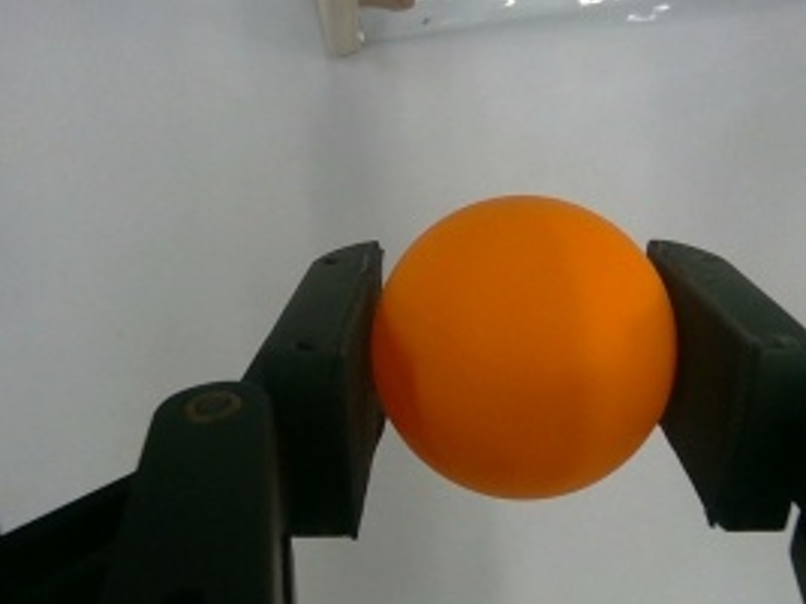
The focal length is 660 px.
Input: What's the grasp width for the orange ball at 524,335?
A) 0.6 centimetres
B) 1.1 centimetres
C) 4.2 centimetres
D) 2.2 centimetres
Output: C)
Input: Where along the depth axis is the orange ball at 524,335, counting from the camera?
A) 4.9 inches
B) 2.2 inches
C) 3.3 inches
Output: C)
